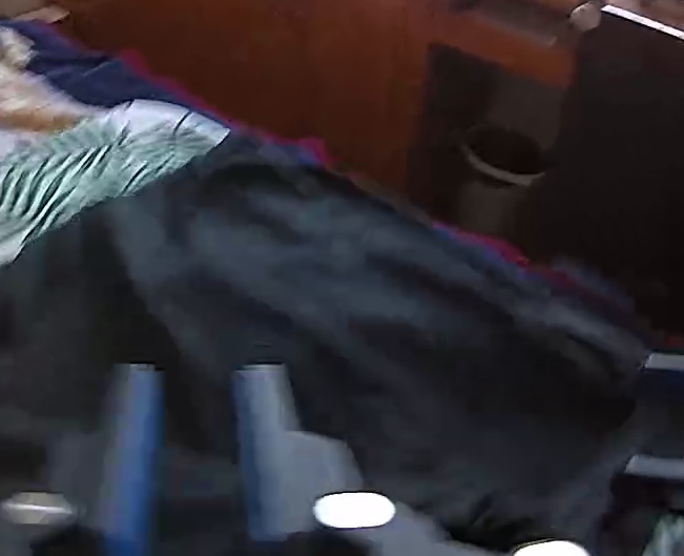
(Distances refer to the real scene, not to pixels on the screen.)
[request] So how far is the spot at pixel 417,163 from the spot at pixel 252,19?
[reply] Approximately 522 millimeters.
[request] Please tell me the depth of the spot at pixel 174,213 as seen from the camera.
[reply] Around 345 millimeters.
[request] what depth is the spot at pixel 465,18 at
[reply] That's 1183 millimeters.
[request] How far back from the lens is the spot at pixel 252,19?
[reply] Looks like 1459 millimeters.
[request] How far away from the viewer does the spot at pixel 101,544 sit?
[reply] Approximately 69 millimeters.
